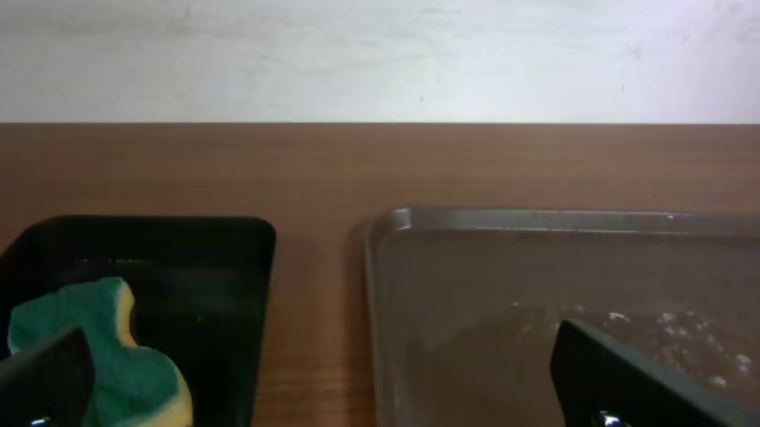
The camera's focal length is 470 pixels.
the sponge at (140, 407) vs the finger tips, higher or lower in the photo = lower
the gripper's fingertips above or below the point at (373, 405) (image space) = above
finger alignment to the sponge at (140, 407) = left: 4in, down: 5in
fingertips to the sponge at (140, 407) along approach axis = 3in
